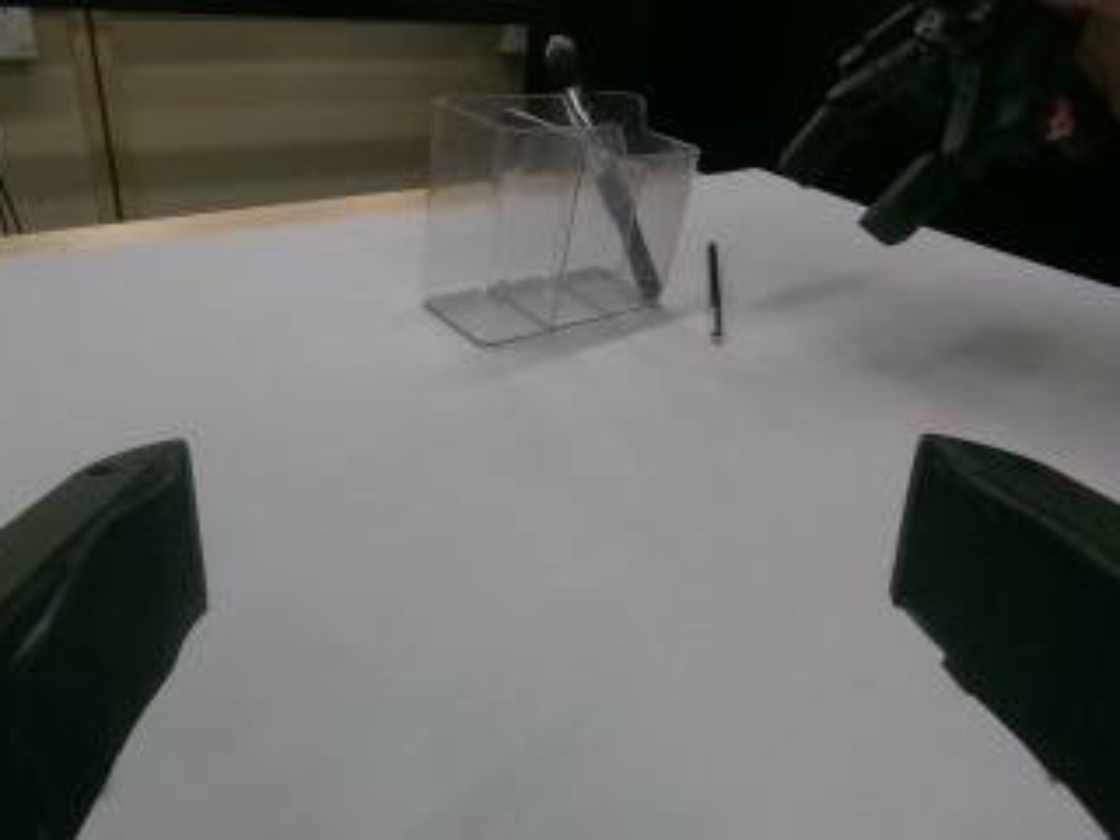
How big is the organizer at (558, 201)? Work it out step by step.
Real span ≈ 13.0 cm
Opposite edges: (428, 218), (680, 218)
Span in pixels = 680 − 428 = 252 px
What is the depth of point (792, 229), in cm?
56.6
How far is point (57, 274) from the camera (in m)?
0.380
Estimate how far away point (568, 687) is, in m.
0.203
